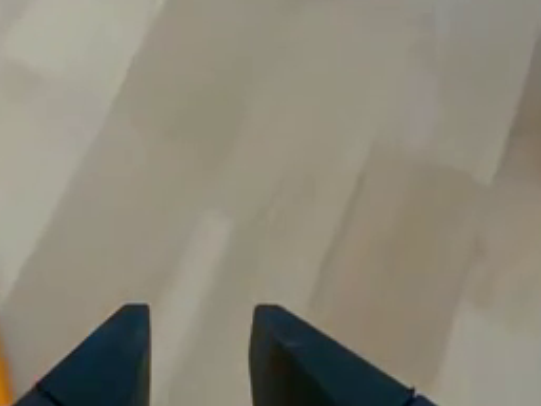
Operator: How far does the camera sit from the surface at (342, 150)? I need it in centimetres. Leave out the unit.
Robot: 26.2
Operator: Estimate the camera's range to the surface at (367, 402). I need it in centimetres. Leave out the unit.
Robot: 7.3
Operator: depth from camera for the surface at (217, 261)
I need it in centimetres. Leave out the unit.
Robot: 23.7
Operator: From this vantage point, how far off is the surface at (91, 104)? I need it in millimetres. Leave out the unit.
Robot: 246
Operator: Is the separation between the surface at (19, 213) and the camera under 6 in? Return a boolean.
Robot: false
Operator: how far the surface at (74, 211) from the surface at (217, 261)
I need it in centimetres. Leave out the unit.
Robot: 5.3
